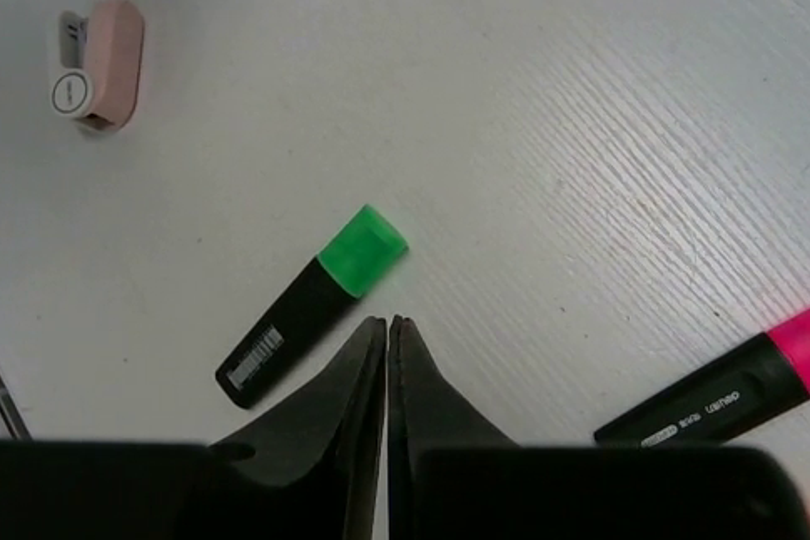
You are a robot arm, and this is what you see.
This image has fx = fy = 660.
1. how long the green-capped highlighter located at (313, 305) is (centimetres)? No need to be exact. Leave out the unit.
11
2. Please tell me the depth of the green-capped highlighter located at (313, 305) as seen from the camera. (in centimetres) No need to be exact. Leave out the unit.
28
3. Confirm or deny: the green-capped highlighter located at (313, 305) is wider than 4 cm.
no
